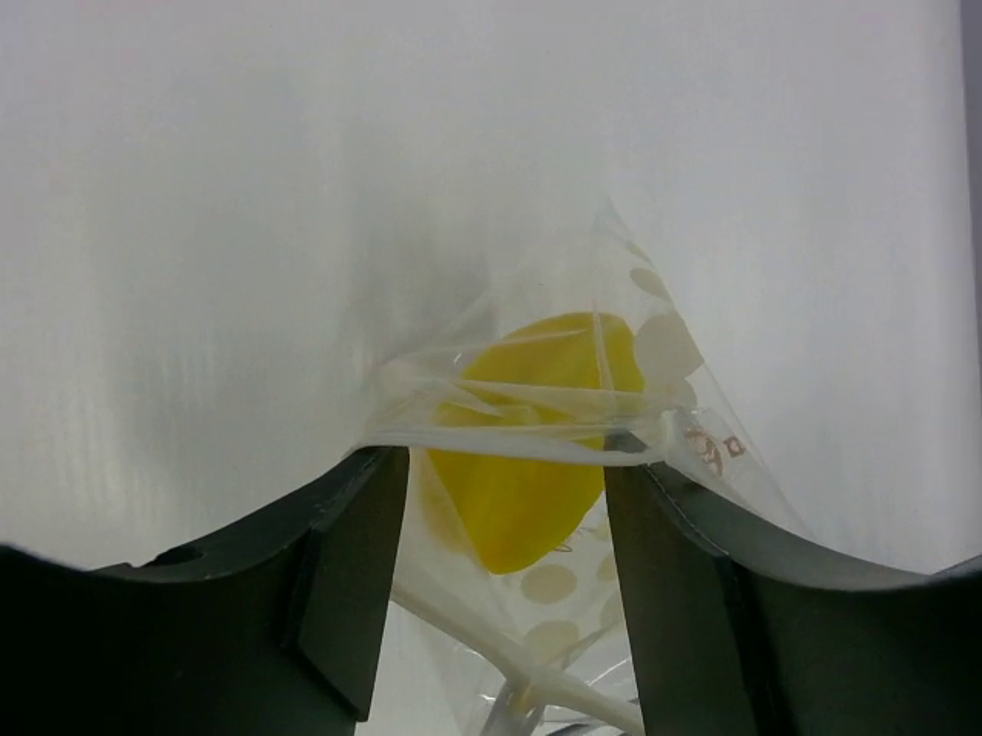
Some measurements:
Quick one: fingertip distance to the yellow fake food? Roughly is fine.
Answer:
3 cm.
